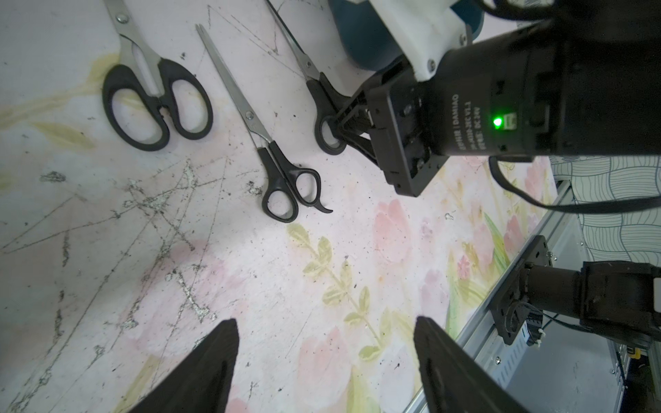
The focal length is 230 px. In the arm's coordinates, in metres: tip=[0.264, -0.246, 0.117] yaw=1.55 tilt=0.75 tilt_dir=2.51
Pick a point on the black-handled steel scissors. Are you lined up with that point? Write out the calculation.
Black-handled steel scissors: pixel (125, 76)
Going straight down, the gripper lands at: (265, 283)
Gap right in the picture: about -0.094 m
Gap up in the picture: about 0.128 m
Picture right, in the arm's axes = (cos(yaw), sin(yaw)) = (cos(1.55), sin(1.55)) = (0.021, 1.000)
Picture up, in the arm's axes = (-sin(yaw), cos(yaw)) = (-1.000, 0.021)
Move = gap right * picture right + gap up * picture up = -0.094 * (0.021, 1.000) + 0.128 * (-1.000, 0.021) = (-0.130, -0.091) m
Goal = tip + move = (0.264, -0.246) + (-0.130, -0.091) = (0.134, -0.337) m
Distance to move = sqrt((-0.130)^2 + (-0.091)^2) = 0.159 m
Lined up (within 0.02 m)? 0.159 >= 0.02, so no
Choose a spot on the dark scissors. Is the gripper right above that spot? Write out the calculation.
Dark scissors: pixel (329, 101)
Going straight down, the gripper lands at: (265, 283)
Gap right in the picture: about 0.052 m
Gap up in the picture: about 0.151 m
Picture right, in the arm's axes = (cos(yaw), sin(yaw)) = (cos(1.55), sin(1.55)) = (0.021, 1.000)
Picture up, in the arm's axes = (-sin(yaw), cos(yaw)) = (-1.000, 0.021)
Move = gap right * picture right + gap up * picture up = 0.052 * (0.021, 1.000) + 0.151 * (-1.000, 0.021) = (-0.150, 0.055) m
Goal = tip + move = (0.264, -0.246) + (-0.150, 0.055) = (0.114, -0.191) m
Distance to move = sqrt((-0.150)^2 + 0.055^2) = 0.160 m
Lined up (within 0.02 m)? 0.160 >= 0.02, so no
